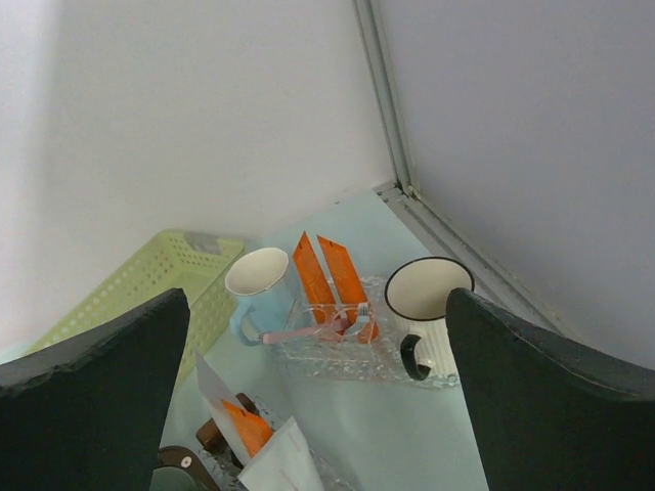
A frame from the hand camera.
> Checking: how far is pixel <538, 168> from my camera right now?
About 44.9 centimeters.
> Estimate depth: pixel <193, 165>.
About 71.8 centimeters.
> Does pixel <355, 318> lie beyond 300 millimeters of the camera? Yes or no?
Yes.
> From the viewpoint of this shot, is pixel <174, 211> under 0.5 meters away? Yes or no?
No.
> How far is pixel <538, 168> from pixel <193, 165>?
About 51.3 centimeters.
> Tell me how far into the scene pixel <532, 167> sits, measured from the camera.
About 45.8 centimeters.
